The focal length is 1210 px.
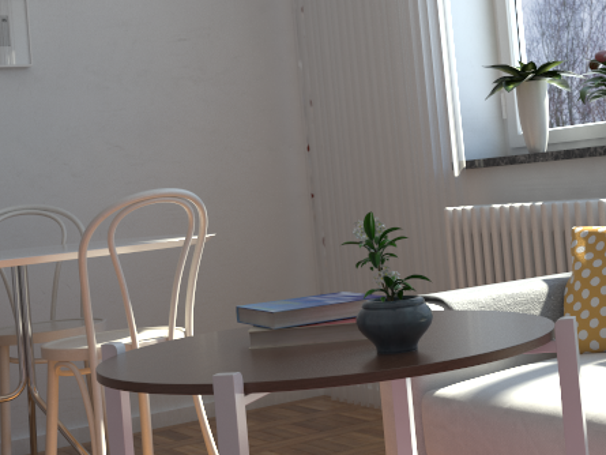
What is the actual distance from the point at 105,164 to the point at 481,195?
153 cm

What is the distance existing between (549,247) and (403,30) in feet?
3.79

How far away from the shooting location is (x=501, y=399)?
7.92 ft

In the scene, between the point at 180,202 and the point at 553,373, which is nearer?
the point at 553,373

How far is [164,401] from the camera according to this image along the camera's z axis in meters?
4.91

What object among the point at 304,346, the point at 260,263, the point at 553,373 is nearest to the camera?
the point at 304,346

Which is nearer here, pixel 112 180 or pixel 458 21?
pixel 458 21

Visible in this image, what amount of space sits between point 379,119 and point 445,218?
71cm

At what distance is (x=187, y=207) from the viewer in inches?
130

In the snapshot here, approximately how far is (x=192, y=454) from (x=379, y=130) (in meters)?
1.37

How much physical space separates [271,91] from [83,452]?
2.12 metres

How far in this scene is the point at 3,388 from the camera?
152 inches

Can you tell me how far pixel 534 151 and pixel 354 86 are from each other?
97 centimetres

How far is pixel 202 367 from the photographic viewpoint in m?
1.53

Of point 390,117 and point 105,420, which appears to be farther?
point 390,117

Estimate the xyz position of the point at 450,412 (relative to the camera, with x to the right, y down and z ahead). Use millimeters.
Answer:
(305, 381, 2517)

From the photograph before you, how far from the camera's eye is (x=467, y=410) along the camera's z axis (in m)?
2.47

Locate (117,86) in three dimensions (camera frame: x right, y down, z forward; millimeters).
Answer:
(-734, -562, 4826)

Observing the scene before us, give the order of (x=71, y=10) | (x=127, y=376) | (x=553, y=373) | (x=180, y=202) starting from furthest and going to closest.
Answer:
1. (x=71, y=10)
2. (x=180, y=202)
3. (x=553, y=373)
4. (x=127, y=376)

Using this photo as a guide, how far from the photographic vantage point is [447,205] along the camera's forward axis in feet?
13.9

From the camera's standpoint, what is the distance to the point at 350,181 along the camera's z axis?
4.79 metres

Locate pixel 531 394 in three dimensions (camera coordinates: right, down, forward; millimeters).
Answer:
(450, 327, 2374)

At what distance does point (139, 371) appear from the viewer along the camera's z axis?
1549mm
